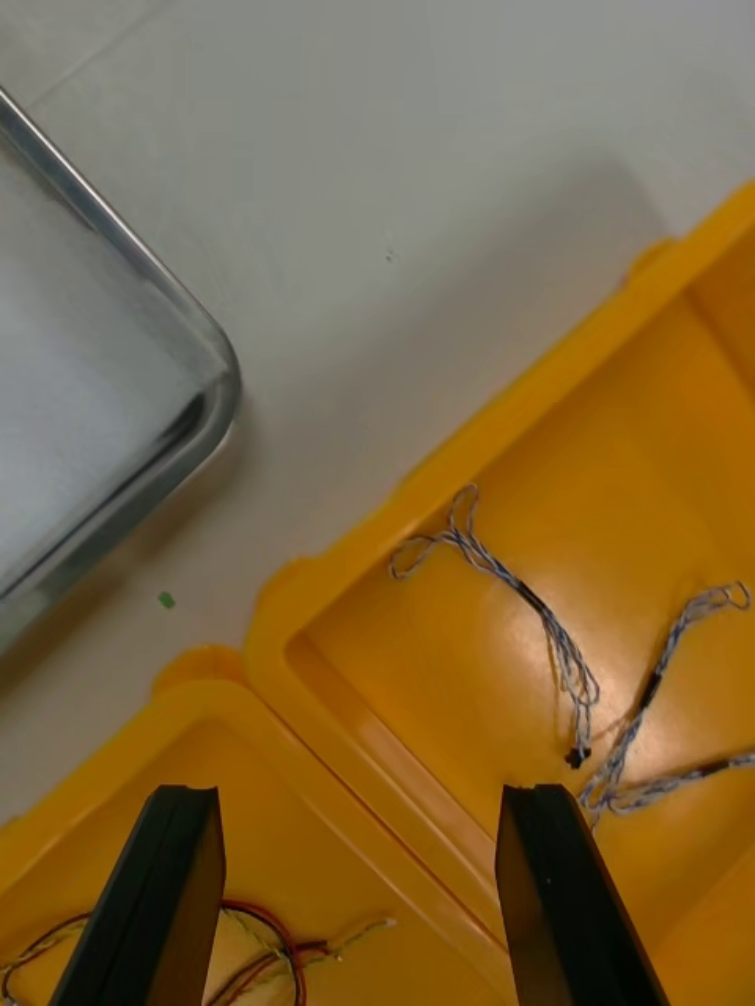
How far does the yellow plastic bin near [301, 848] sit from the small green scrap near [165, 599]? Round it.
approximately 6 in

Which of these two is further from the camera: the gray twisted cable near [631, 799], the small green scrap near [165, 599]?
the gray twisted cable

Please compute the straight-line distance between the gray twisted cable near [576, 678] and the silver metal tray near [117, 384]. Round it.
approximately 11 in

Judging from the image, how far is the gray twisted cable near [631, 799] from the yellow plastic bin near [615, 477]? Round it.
approximately 7 in

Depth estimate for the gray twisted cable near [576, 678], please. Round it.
approximately 13 in

